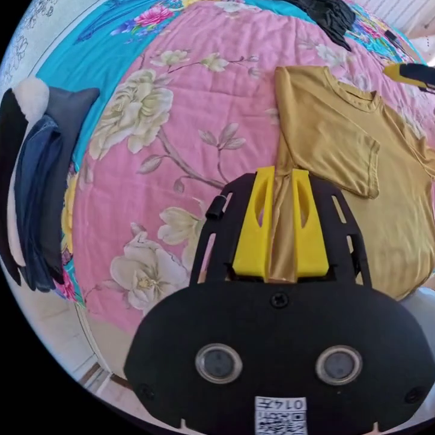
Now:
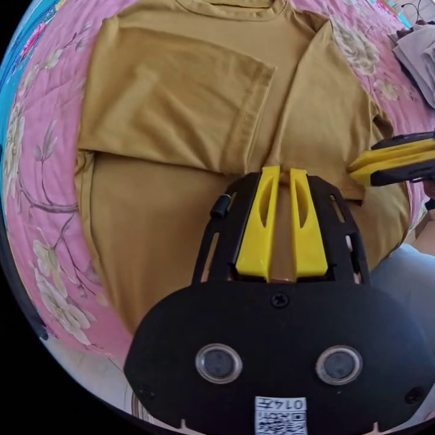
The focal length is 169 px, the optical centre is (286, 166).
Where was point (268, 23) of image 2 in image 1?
[373, 114]
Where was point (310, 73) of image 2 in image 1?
[393, 153]
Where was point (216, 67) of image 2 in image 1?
[356, 139]
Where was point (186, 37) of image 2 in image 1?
[338, 112]
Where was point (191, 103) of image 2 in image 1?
[348, 157]
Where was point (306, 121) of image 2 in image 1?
[392, 182]
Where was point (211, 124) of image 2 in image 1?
[356, 172]
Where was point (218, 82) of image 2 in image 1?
[358, 149]
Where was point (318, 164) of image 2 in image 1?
[395, 207]
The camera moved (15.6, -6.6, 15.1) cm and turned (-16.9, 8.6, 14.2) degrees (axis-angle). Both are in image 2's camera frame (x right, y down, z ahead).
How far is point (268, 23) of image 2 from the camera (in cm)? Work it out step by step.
Match in image 1: (373, 114)
Lens distortion: too large to triangulate
Depth ~ 23.1 cm
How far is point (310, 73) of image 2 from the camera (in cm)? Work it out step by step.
Match in image 1: (393, 153)
Lens distortion: too large to triangulate
Depth ~ 24.4 cm
